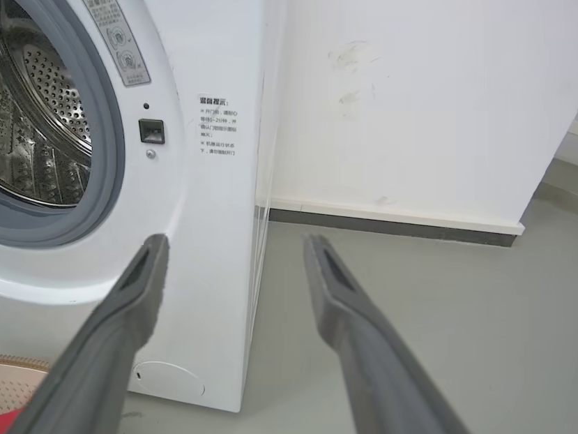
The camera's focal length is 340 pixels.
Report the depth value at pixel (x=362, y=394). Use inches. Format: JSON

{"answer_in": 2.9}

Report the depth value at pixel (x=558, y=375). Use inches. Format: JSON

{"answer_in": 28.1}

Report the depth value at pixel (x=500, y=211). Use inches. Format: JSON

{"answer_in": 39.0}

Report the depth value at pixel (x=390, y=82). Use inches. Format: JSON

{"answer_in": 32.1}

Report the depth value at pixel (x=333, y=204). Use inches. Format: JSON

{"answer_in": 39.5}

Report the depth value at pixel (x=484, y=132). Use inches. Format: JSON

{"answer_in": 34.4}

